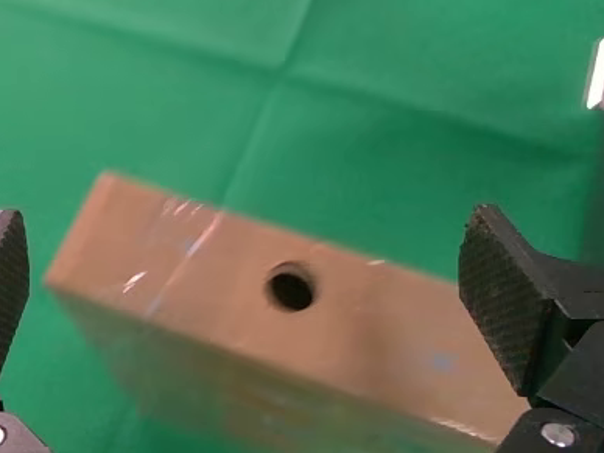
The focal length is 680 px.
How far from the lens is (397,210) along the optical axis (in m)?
0.517

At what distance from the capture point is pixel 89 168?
49.1cm

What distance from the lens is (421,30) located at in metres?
0.584

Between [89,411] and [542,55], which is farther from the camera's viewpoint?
[542,55]

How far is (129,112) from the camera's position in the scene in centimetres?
51.2

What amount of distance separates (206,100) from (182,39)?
0.202ft

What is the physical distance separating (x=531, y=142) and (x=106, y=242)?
418 millimetres

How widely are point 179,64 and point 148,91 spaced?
1.40 inches

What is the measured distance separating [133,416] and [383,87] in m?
0.317

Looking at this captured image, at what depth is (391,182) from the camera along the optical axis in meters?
0.525

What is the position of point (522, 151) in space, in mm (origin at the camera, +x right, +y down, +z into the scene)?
(167, -59, 553)

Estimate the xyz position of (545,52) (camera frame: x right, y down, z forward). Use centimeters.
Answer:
(20.0, -14.7, 59.4)

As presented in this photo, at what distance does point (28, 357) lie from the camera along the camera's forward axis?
1.425 feet

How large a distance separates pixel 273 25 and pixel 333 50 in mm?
55

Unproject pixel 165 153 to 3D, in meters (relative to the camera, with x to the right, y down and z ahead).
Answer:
(-0.104, -0.056, 0.505)

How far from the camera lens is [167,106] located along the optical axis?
0.520m

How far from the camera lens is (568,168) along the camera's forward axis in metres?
0.553

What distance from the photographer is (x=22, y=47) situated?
0.519m

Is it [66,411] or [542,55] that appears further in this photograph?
[542,55]

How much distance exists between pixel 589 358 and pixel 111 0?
529 mm

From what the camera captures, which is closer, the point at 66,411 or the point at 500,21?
the point at 66,411
